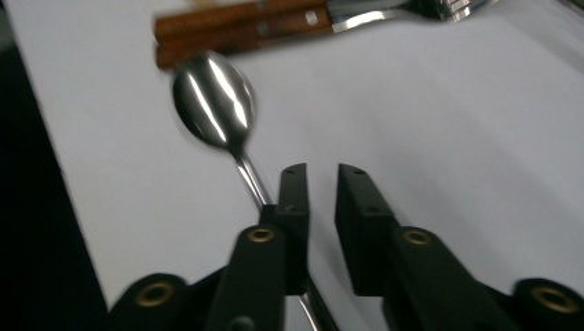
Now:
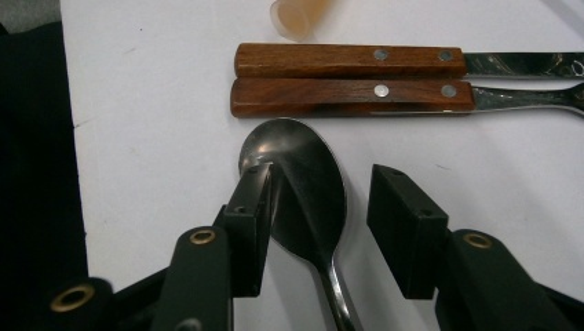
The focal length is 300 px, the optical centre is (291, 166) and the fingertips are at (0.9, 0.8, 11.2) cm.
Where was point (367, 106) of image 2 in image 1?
[255, 40]
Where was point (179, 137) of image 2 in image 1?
[122, 93]
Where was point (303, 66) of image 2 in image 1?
[205, 25]
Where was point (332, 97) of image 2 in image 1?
[230, 40]
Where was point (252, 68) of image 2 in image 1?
[168, 34]
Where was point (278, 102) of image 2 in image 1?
[191, 53]
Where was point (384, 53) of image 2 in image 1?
[264, 4]
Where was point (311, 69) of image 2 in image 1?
[212, 25]
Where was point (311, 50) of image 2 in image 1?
[210, 12]
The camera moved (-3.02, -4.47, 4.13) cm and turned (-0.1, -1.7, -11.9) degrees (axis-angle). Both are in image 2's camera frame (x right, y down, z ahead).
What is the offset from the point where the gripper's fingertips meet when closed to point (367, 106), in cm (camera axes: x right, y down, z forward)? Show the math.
In image 1: (255, 40)
Lens distortion: small
Corrected for the turn = (255, 40) rotated by (0.1, 1.7, 11.9) degrees = (291, 36)
Parallax in x = 291 - 367 = -76 px
Pixels from centre = 291 - 291 = 0 px
Depth = (focal length × move right - pixels from centre × move ahead) / parallax = (300 × (-3.02) - 0 × 4.13) / (-76) = (-906 - 0) / (-76) = -906 / (-76) = 11.9 cm
Right of the camera = (x - centre x) × depth / focal length = (367 - 291) × 11.9 / 300 = 3.0 cm
Down from the camera = (y - centre y) × depth / focal length = (106 - 166) × 11.9 / 300 = -2.4 cm
Offset = (right, down, depth) - fingertips = (3.0, -2.4, 11.9) - (0.9, 0.8, 11.2) = (2.1, -3.2, 0.7) cm
If I closed now, would that point be between the fingertips? no
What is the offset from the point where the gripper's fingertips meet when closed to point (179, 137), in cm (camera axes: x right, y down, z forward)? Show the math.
In image 1: (122, 93)
Lens distortion: small
Corrected for the turn = (122, 93) rotated by (0.1, 1.7, 11.9) degrees = (152, 62)
Parallax in y = 62 - 137 = -75 px
Pixels from centre = 62 - 166 = -104 px
Depth = (focal length × move down - pixels from centre × move ahead) / parallax = (300 × (-4.47) - (-104) × 4.13) / (-75) = (-1341 - (-429.52)) / (-75) = -911.48 / (-75) = 12.2 cm
Right of the camera = (x - centre x) × depth / focal length = (179 - 291) × 12.2 / 300 = -4.6 cm
Down from the camera = (y - centre y) × depth / focal length = (137 - 166) × 12.2 / 300 = -1.2 cm
Offset = (right, down, depth) - fingertips = (-4.6, -1.2, 12.2) - (0.9, 0.8, 11.2) = (-5.5, -2.0, 1.0) cm
If I closed now, would that point be between the fingertips? no
